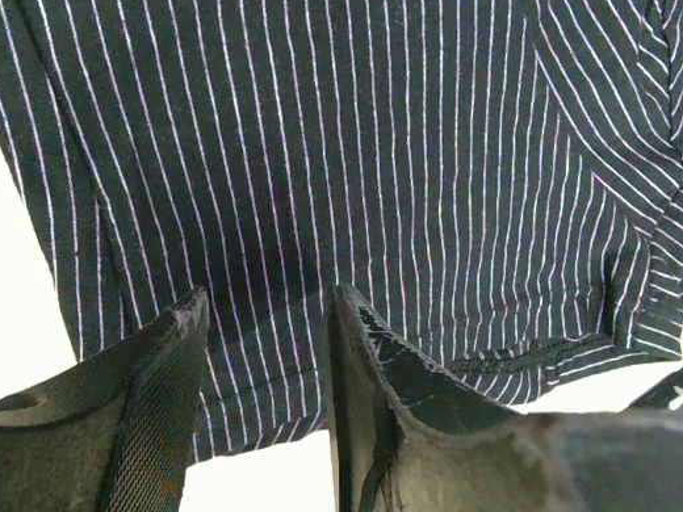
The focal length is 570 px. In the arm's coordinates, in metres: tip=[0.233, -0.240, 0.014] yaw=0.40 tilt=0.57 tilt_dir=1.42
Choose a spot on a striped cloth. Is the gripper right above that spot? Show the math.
Striped cloth: at (472, 97)
Going straight down, the gripper lands at: (266, 282)
Gap right in the image ≈ 0.057 m
Gap up in the image ≈ 0.048 m
Image right, in the arm's axes = (cos(yaw), sin(yaw)) = (cos(0.40), sin(0.40)) = (0.921, 0.389)
Image up, in the arm's axes = (-sin(yaw), cos(yaw)) = (-0.389, 0.921)
Move = gap right × image right + gap up × image up = 0.057 × (0.921, 0.389) + 0.048 × (-0.389, 0.921) = (0.034, 0.066) m
Goal = tip + move = (0.233, -0.240) + (0.034, 0.066) = (0.267, -0.174) m
Length of the move = √(0.034² + 0.066²) = 0.074 m
Lined up (within 0.02 m)? 0.074 ≥ 0.02, so no
